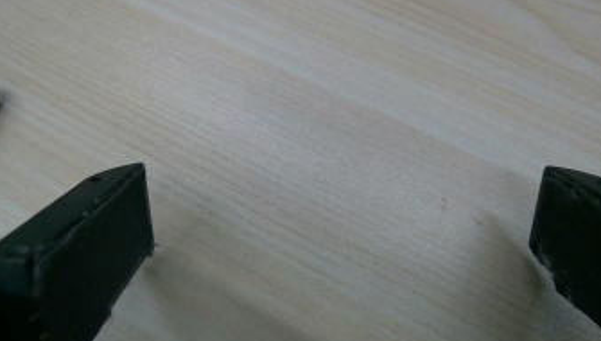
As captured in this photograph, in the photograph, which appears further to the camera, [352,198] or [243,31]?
[243,31]

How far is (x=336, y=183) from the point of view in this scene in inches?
4.38

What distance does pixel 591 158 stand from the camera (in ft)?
0.376

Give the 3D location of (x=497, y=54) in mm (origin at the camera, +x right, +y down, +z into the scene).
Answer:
(67, -39, 130)

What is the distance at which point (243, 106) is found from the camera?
4.80 inches

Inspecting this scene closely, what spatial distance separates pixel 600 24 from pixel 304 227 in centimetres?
12.9

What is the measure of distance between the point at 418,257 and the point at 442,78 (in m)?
0.060

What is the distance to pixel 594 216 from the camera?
71 millimetres

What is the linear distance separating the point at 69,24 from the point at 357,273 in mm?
129

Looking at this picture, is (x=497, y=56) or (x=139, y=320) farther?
(x=497, y=56)

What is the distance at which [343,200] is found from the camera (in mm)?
110

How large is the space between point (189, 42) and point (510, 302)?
12.4 cm

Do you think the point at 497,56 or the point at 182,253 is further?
the point at 497,56

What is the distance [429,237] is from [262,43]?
0.082m

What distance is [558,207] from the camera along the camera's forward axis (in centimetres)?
7.9

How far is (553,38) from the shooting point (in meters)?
0.133

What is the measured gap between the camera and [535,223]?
0.087 meters

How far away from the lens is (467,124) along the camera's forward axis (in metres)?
0.119

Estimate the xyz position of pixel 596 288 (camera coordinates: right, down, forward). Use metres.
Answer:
(0.055, 0.022, 0.072)

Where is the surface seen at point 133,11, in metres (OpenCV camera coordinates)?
(-0.060, -0.057, 0.138)

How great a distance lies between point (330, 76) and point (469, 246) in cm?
6.6
